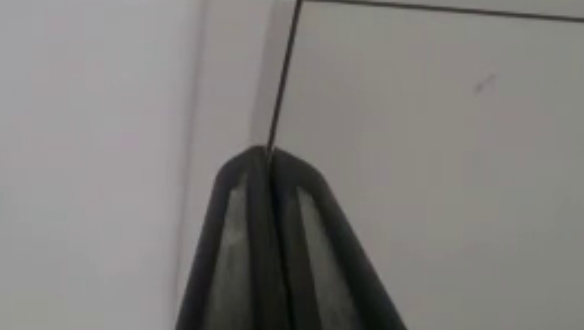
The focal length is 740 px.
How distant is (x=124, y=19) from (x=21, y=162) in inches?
7.67

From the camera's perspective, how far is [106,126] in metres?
0.703

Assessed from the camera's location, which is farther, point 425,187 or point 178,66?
point 178,66

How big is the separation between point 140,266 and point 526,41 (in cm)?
59.2

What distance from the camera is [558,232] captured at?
0.432 meters

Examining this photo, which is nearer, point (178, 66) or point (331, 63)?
point (331, 63)

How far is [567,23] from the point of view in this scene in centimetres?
34.1

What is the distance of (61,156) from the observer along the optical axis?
71.6 centimetres

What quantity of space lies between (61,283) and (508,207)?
0.589 metres

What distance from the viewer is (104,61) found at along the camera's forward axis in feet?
2.156

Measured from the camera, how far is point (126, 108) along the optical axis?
2.274 ft

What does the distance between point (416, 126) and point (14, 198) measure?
1.707ft

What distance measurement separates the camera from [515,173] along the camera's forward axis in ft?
1.298

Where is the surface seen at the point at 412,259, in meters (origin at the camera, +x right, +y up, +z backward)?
(0.067, -0.055, -0.426)

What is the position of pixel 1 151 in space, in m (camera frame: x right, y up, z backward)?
(-0.293, 0.014, -0.702)

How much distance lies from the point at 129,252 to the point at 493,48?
0.568m

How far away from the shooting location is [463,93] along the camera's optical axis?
0.355 meters

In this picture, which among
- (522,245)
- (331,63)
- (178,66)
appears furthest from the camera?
(178,66)

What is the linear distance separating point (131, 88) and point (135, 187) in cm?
12.2

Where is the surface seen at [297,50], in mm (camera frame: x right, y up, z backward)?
(1, 50, -324)

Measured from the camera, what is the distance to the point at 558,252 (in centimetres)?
44.3

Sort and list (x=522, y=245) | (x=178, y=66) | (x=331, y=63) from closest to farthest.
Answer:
(x=331, y=63) < (x=522, y=245) < (x=178, y=66)
